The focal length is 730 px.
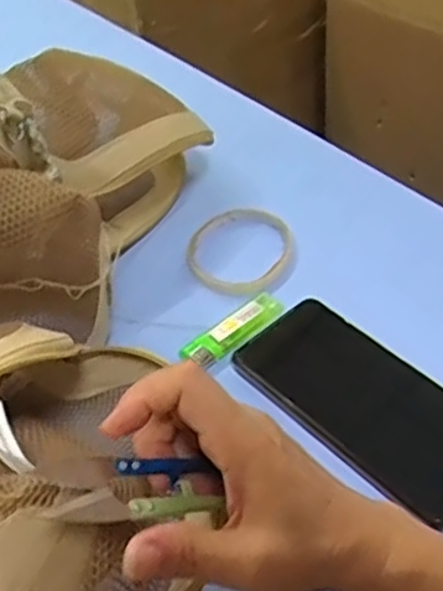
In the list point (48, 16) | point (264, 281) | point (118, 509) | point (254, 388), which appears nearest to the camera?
point (118, 509)

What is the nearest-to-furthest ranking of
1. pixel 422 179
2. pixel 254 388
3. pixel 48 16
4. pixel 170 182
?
1. pixel 254 388
2. pixel 170 182
3. pixel 48 16
4. pixel 422 179

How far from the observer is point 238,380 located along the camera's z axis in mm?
481

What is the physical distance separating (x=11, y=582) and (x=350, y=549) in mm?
135

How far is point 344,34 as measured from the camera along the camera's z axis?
145.9 centimetres

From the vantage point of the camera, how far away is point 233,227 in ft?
1.93

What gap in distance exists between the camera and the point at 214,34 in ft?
5.15

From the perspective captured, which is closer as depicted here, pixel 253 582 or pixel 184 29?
pixel 253 582

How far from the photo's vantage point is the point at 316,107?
1.69 meters

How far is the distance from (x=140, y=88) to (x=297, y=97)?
1.10 meters

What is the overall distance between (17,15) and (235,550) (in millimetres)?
842

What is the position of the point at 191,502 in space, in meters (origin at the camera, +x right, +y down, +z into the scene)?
(-0.013, 0.087, 0.315)

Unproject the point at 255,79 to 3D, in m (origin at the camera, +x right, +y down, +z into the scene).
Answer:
(0.078, -0.495, 1.647)

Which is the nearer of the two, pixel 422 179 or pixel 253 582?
pixel 253 582

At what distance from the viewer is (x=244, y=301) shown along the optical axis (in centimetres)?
52.5

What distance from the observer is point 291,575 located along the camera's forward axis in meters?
0.29

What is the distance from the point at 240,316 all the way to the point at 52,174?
16.2 centimetres

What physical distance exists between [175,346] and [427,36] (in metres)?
0.98

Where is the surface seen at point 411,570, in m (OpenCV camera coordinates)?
(0.080, 0.115, 0.310)

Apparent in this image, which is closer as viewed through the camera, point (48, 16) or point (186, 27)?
point (48, 16)

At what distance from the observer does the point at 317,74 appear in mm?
1629

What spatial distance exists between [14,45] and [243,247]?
0.53 m

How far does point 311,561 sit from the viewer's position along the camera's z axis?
297 mm
